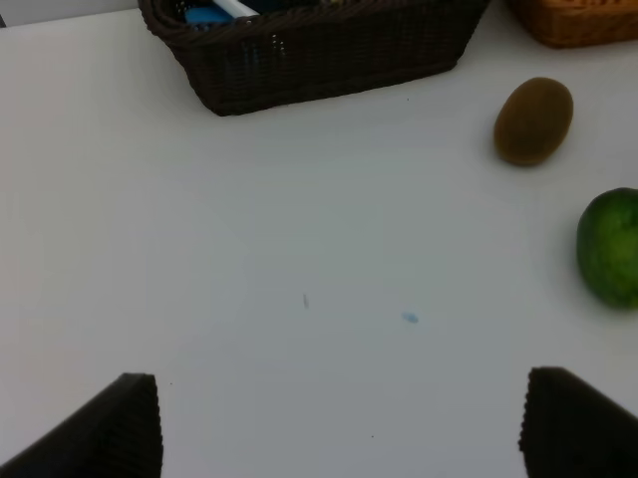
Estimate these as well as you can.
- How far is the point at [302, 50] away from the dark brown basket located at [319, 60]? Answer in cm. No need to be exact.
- approx. 2cm
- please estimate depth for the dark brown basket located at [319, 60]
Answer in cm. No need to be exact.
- approx. 49cm
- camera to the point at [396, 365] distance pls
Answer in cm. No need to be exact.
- approx. 39cm
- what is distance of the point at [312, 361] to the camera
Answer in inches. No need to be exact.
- approx. 15in
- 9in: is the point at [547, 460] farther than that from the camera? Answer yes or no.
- no
